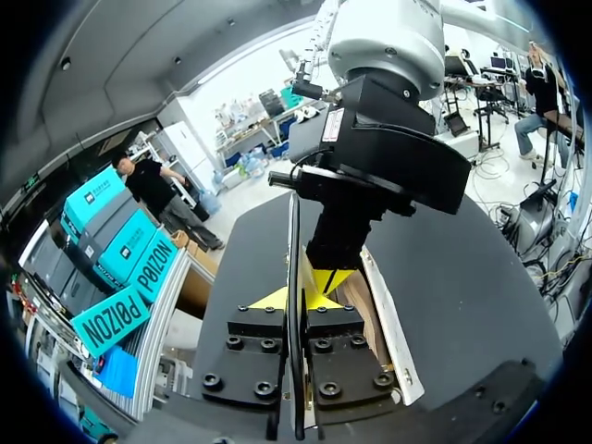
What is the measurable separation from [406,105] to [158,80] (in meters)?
5.726

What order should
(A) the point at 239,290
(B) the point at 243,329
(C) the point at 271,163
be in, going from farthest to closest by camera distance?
(C) the point at 271,163 > (A) the point at 239,290 > (B) the point at 243,329

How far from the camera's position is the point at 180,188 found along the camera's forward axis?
329.6 cm

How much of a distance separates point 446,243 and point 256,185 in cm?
344.1

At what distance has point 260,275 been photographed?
45.8cm

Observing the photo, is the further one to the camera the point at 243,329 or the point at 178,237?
the point at 178,237

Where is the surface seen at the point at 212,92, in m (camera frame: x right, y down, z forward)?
(-2.192, -3.340, 4.012)

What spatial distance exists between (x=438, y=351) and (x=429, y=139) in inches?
10.79

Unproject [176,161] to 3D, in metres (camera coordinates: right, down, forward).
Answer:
(-2.461, -1.208, 3.365)

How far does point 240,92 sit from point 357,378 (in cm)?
541.1

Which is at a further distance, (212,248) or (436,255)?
(212,248)

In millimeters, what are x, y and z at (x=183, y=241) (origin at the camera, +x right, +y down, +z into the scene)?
(-616, 120, 947)

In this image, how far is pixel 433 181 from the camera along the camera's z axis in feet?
0.221

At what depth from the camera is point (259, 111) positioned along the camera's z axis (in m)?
4.354

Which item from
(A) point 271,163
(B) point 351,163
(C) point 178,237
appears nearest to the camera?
(B) point 351,163

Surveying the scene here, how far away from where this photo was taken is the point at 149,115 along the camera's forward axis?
344.9 cm

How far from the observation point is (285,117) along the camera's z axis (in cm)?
407.7

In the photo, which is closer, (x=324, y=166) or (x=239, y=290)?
(x=324, y=166)

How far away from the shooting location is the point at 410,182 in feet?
0.230

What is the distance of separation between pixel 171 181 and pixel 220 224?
142.8 centimetres

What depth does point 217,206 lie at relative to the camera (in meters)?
3.532

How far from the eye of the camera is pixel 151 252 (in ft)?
2.381

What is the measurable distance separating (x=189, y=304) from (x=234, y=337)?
3.935ft
